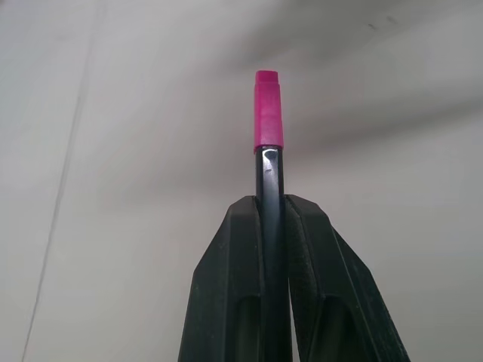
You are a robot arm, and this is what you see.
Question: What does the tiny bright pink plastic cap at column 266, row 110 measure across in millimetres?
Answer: 10 millimeters

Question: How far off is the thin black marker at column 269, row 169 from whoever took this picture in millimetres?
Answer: 96 millimeters

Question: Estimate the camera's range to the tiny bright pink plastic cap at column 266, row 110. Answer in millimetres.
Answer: 106 millimeters

